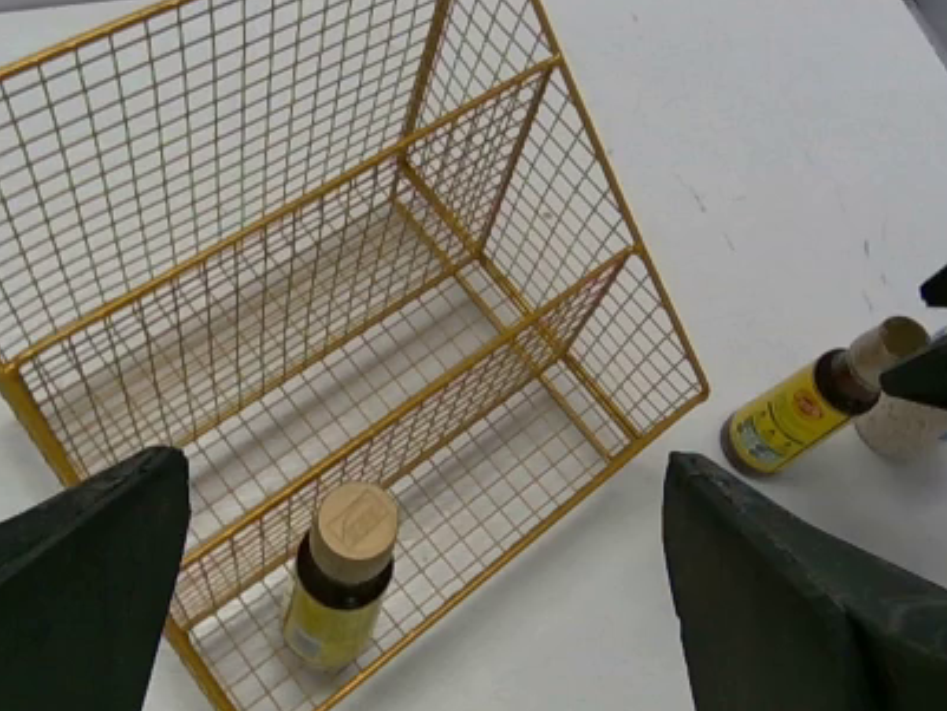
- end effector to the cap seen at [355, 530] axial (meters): 0.070
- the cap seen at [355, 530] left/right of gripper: left
